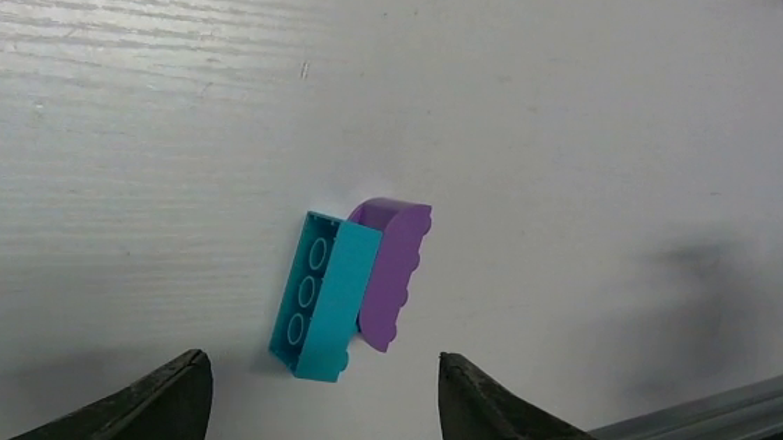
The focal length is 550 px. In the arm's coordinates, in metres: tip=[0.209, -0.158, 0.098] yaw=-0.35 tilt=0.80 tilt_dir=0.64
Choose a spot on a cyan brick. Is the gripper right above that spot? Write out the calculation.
Cyan brick: pixel (321, 296)
Where the gripper would land: (225, 298)
Error right in the picture ≈ 0.028 m
Error up in the picture ≈ 0.004 m
Picture right, in the arm's axes = (cos(yaw), sin(yaw)) = (cos(-0.35), sin(-0.35)) = (0.939, -0.343)
Picture up, in the arm's axes = (-sin(yaw), cos(yaw)) = (0.343, 0.939)
Move = error right · picture right + error up · picture up = 0.028 · (0.939, -0.343) + 0.004 · (0.343, 0.939) = (0.028, -0.006) m
New position = tip + move = (0.209, -0.158) + (0.028, -0.006) = (0.237, -0.164) m
Distance to move = √(0.028² + (-0.006)²) = 0.029 m
Lined up (within 0.02 m)? 0.029 ≥ 0.02, so no
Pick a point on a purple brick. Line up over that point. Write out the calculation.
Purple brick: pixel (391, 271)
Where the gripper would land: (225, 298)
Error right in the picture ≈ 0.060 m
Error up in the picture ≈ 0.011 m
Picture right, in the arm's axes = (cos(yaw), sin(yaw)) = (cos(-0.35), sin(-0.35)) = (0.939, -0.343)
Picture up, in the arm's axes = (-sin(yaw), cos(yaw)) = (0.343, 0.939)
Move = error right · picture right + error up · picture up = 0.060 · (0.939, -0.343) + 0.011 · (0.343, 0.939) = (0.060, -0.010) m
New position = tip + move = (0.209, -0.158) + (0.060, -0.010) = (0.269, -0.168) m
Distance to move = √(0.060² + (-0.010)²) = 0.061 m
Already lined up (within 0.02 m)? 0.061 ≥ 0.02, so no
